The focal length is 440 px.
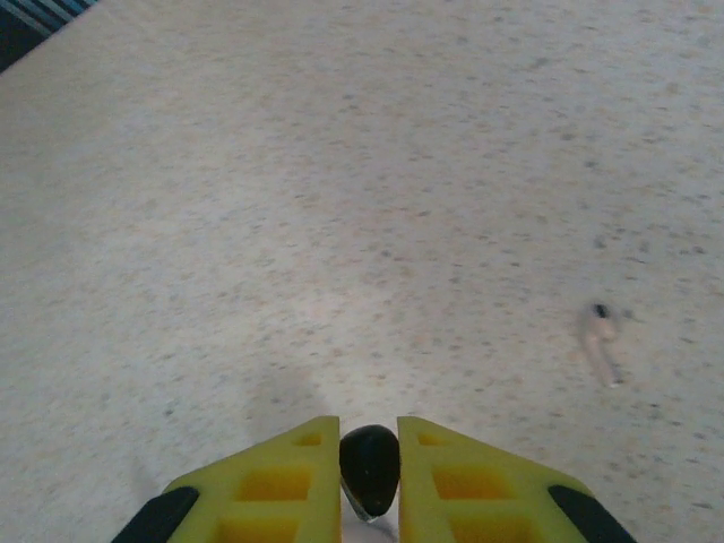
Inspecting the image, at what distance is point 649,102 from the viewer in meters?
0.189

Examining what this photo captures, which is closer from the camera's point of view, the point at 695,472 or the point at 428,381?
the point at 695,472

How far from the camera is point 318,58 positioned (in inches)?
11.31

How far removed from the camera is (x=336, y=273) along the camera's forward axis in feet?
0.788

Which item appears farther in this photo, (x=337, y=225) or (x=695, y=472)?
(x=337, y=225)

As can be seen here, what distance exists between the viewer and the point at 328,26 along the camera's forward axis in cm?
29.0

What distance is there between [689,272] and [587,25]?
0.127 metres

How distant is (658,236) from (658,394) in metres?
0.061

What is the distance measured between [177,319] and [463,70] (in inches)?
9.00

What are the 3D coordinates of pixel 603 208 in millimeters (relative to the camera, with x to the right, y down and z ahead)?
(102, -29, 187)

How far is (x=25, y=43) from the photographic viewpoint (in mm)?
496

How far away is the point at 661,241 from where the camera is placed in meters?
0.174

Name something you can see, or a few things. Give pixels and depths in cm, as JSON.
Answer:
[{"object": "black earbud", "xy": [370, 466], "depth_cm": 8.9}]

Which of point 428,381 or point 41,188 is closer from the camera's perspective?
point 428,381

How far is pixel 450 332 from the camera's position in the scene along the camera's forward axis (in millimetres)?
204

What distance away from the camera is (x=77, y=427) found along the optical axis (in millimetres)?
307

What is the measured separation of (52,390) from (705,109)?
0.431 metres

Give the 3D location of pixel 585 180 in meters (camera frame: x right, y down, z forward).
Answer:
(0.097, -0.042, 0.193)
